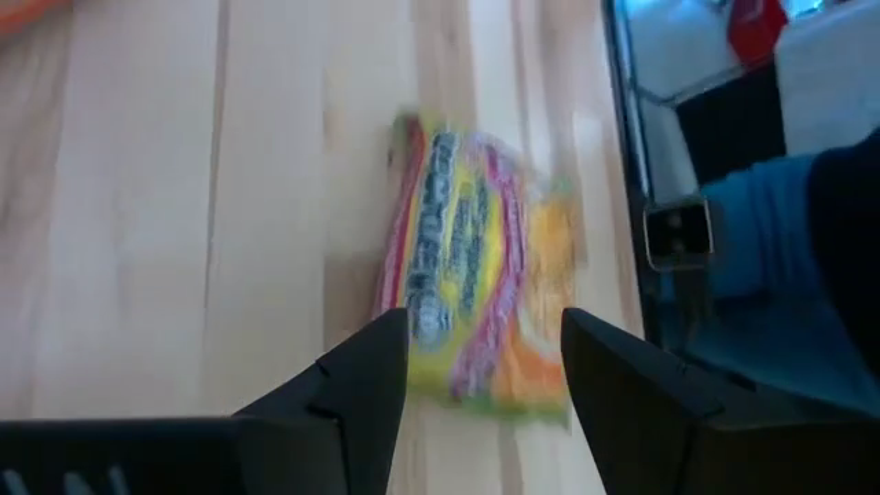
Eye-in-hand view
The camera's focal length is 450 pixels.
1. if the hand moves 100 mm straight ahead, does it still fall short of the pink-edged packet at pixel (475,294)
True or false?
False.
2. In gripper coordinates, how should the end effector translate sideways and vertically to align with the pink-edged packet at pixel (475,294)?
Right: 3 mm, down: 28 mm.
